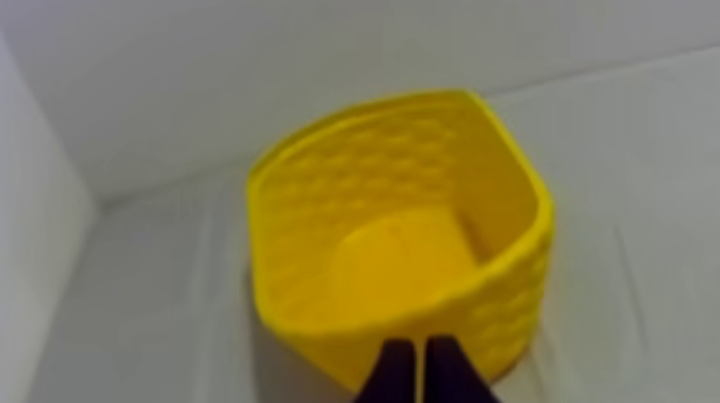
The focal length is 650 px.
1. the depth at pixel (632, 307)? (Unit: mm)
about 438 millimeters
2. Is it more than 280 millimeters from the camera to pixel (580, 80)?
yes
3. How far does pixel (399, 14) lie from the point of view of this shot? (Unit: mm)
about 665 millimeters
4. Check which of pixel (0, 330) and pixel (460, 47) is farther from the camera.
pixel (460, 47)
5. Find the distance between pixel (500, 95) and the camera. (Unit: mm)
about 716 millimeters
